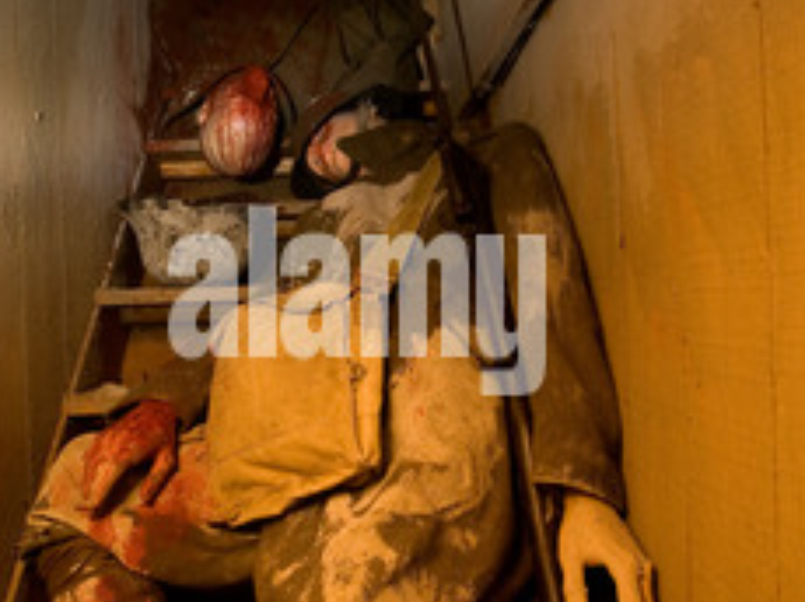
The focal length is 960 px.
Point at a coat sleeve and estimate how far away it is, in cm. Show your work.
Pixel: (568, 323)
Edge pixels: (516, 124), (607, 502)
Apparent size = sqrt((607 - 516)**2 + (502 - 124)**2) = 389 px
Real size ~ 48.4 cm
Depth = focal length * real size / apparent size = 960 * 48.4 / 389 = 119.4 cm
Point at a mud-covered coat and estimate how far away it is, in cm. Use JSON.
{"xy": [404, 568], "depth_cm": 106.6}
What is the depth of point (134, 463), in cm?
130.5
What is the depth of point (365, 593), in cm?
105.1
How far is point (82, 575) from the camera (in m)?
1.27
